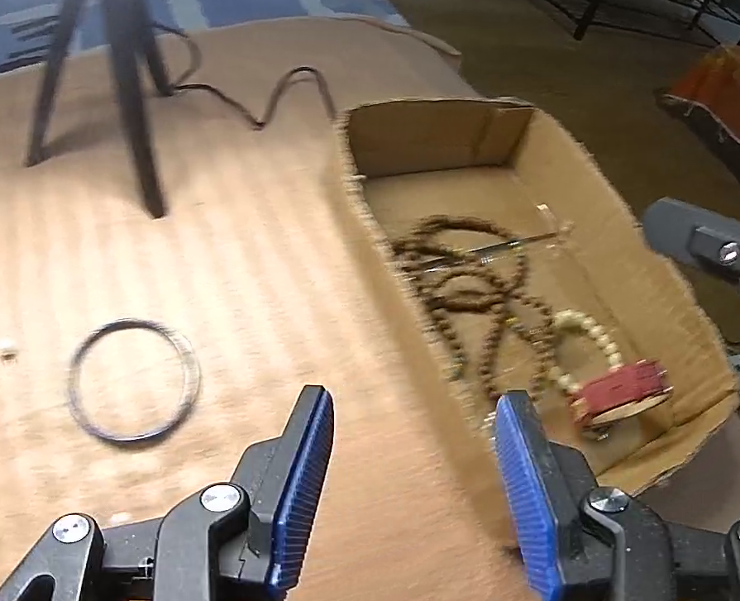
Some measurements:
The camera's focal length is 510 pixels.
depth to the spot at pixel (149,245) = 29 centimeters
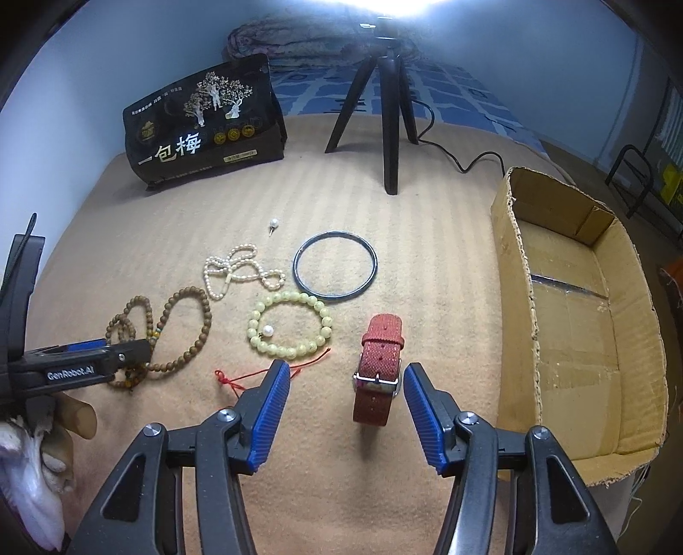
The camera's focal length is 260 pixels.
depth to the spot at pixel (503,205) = 18 centimeters
